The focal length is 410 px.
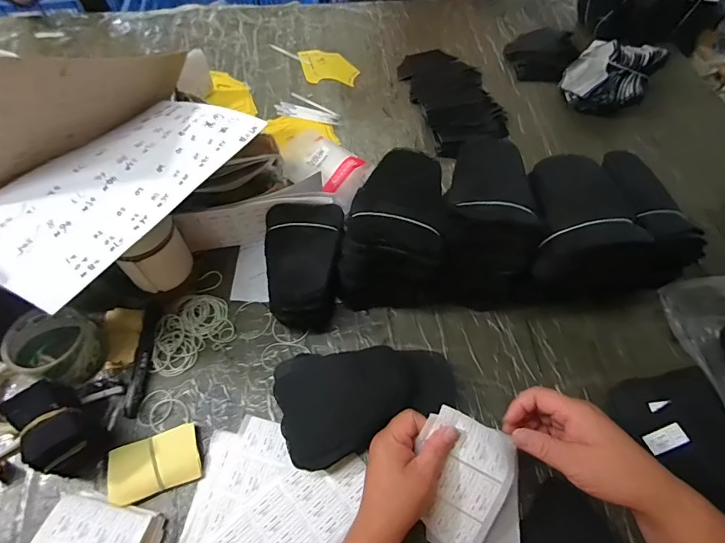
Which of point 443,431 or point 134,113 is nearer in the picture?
point 443,431

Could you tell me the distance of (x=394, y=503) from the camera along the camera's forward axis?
0.369 m

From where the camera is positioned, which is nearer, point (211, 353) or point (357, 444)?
point (357, 444)

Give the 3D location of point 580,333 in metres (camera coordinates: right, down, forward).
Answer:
(0.297, 0.084, 0.561)

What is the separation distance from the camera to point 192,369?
0.528 m

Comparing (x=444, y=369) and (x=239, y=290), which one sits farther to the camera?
(x=239, y=290)

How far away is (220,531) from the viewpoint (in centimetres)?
43.2

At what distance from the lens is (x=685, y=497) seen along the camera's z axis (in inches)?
12.61

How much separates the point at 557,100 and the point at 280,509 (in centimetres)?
85.5

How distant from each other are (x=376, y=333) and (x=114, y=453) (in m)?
0.332

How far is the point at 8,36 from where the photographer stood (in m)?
0.871

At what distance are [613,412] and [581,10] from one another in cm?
86.6

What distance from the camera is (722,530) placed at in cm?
31.0

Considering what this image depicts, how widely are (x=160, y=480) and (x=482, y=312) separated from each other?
443 millimetres

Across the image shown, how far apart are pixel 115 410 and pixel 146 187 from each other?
0.266 m

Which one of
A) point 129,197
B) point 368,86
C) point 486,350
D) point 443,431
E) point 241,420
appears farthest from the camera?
point 368,86

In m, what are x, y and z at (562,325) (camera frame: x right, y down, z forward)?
(0.275, 0.074, 0.567)

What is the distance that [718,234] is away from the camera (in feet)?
2.099

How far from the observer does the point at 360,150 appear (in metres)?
0.735

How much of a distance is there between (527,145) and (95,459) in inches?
31.39

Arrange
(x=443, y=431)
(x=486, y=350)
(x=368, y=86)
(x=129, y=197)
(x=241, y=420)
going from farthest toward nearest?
(x=368, y=86) → (x=486, y=350) → (x=241, y=420) → (x=129, y=197) → (x=443, y=431)

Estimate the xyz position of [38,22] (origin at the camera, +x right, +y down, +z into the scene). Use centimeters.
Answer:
(-68.9, -53.0, 87.7)

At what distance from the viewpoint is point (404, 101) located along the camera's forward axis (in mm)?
801
